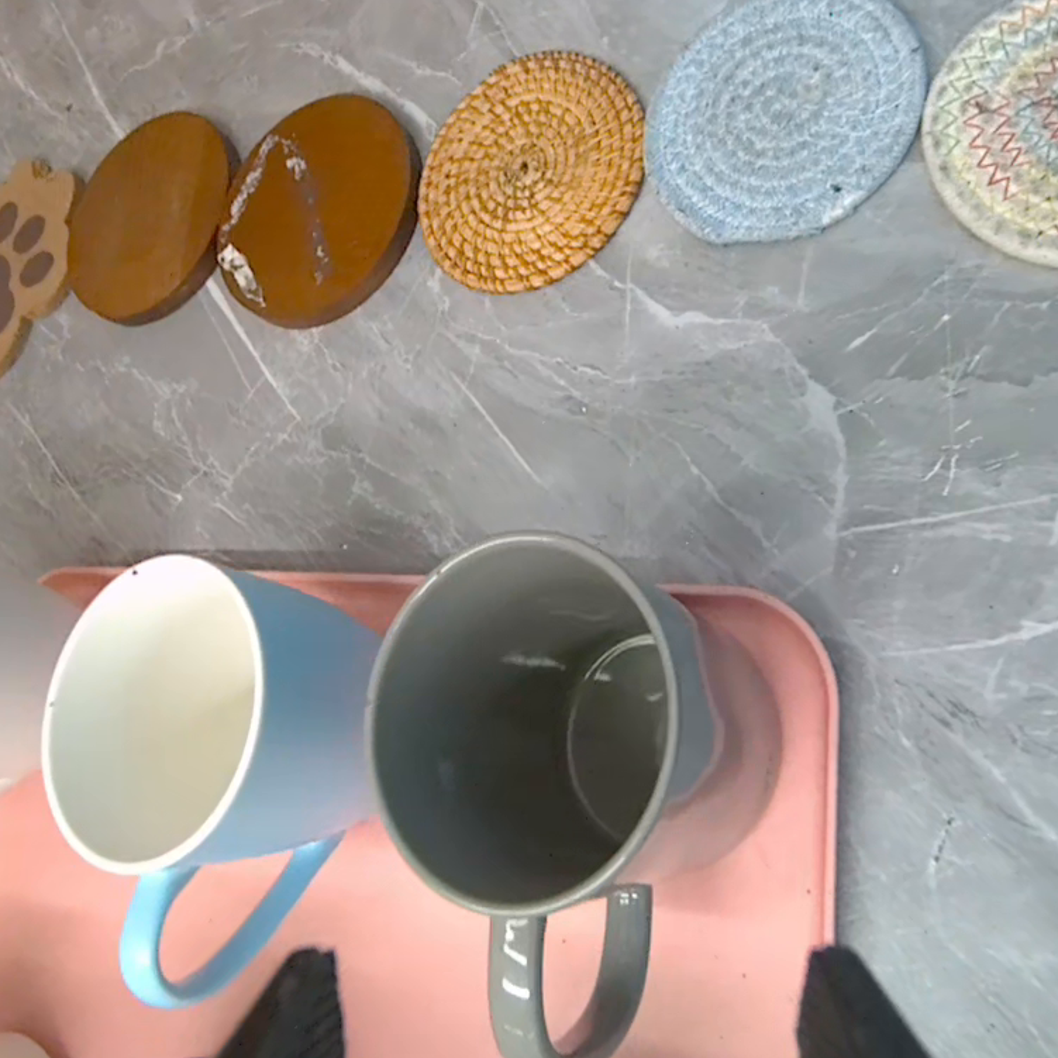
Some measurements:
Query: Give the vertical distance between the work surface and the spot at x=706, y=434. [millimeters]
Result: Measured up from the work surface, the spot at x=706, y=434 is at 0mm.
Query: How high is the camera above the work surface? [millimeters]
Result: The camera is 316mm above the work surface.
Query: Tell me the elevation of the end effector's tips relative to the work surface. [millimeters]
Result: To bring its tips level with the work surface, the hand must descend 219mm.
